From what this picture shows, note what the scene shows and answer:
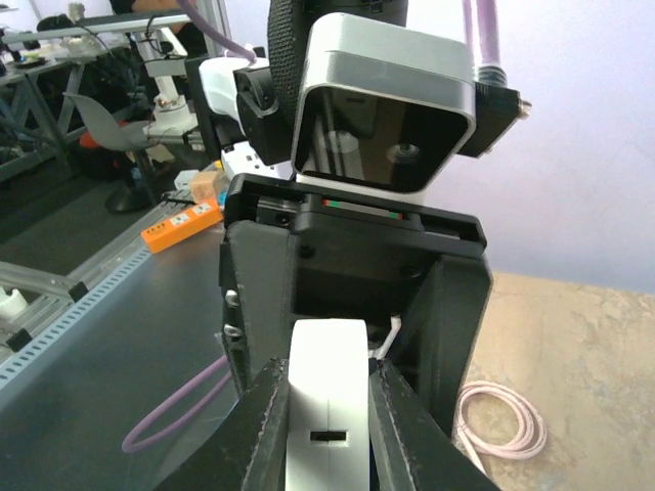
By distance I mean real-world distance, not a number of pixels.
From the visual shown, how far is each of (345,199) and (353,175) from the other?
21mm

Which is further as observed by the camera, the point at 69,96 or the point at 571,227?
the point at 69,96

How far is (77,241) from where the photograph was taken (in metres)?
2.296

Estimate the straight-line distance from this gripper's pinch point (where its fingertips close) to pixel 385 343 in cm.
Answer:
8.1

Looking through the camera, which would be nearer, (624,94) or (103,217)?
(624,94)

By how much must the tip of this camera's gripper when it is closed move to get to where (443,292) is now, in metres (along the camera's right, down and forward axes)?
(0.037, -0.017, 0.036)

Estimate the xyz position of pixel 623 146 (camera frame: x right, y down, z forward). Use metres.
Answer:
(0.393, -0.128, 0.526)

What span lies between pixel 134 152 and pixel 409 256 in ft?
6.187

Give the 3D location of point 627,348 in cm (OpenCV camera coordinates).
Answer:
(38.8, 13.6, 51.3)

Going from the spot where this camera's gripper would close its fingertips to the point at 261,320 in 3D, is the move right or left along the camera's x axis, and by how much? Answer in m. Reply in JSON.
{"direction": "left", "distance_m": 0.020}

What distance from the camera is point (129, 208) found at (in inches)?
99.66

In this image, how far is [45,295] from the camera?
0.721 m

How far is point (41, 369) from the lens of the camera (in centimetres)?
58.4

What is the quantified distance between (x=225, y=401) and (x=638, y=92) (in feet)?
2.109

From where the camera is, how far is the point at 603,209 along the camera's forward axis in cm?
58.1

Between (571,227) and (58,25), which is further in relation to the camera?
(58,25)

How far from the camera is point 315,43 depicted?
99 mm

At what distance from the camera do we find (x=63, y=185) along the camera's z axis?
297.7 cm

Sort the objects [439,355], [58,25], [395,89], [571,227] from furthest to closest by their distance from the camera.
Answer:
[58,25], [571,227], [439,355], [395,89]

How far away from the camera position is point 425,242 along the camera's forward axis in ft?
0.460

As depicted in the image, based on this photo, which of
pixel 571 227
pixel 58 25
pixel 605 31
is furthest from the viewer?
pixel 58 25

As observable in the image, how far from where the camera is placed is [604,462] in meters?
0.407

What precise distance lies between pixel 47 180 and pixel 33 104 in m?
0.556

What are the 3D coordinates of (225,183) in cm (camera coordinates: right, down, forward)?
(-24.4, -14.3, 95.8)

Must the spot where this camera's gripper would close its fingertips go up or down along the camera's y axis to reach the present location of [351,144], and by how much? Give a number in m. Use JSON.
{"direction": "up", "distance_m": 0.061}

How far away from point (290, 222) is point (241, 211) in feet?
0.060

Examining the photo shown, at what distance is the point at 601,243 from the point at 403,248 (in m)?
0.618
